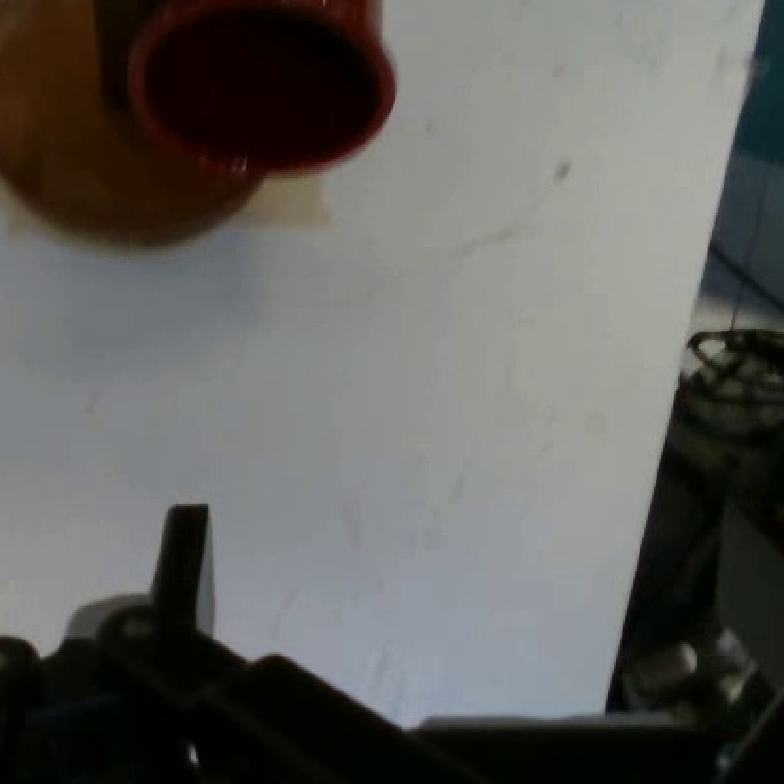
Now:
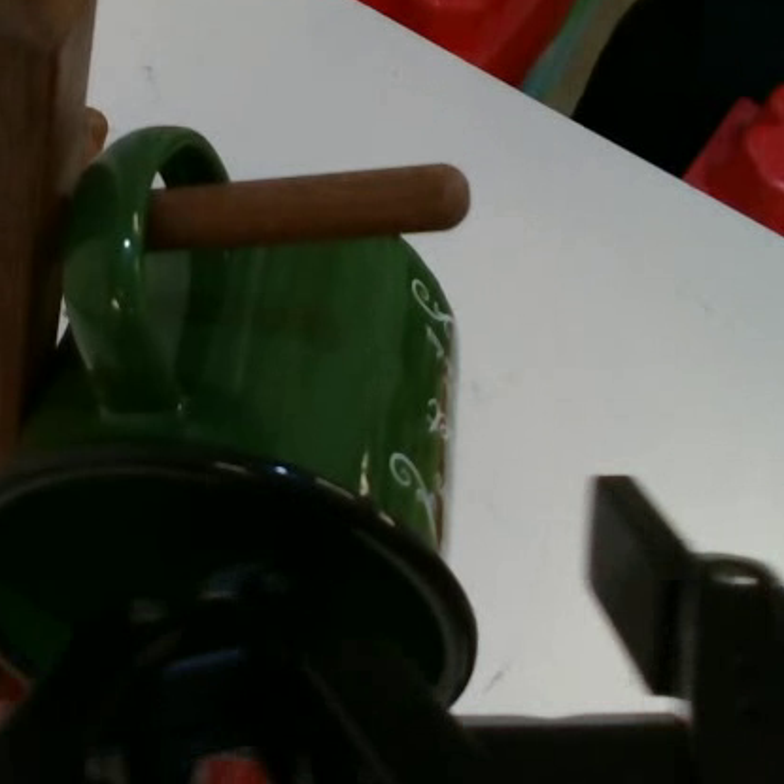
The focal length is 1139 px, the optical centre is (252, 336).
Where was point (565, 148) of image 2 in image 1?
out of view
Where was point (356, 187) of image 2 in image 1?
out of view
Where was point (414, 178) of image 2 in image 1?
out of view
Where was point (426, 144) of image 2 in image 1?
out of view
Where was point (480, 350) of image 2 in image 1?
out of view
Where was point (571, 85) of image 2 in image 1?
out of view
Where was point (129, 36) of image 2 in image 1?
out of view
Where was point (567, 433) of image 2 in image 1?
out of view
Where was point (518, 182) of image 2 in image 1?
out of view
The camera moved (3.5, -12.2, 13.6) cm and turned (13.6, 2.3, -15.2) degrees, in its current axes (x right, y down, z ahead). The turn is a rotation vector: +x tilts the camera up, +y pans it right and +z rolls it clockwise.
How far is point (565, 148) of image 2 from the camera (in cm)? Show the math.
Same point in image 1: out of view, so can't triangulate
Estimated depth ≈ 62.8 cm
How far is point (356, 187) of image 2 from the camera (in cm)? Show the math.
Same point in image 1: out of view, so can't triangulate
Estimated depth ≈ 15.7 cm
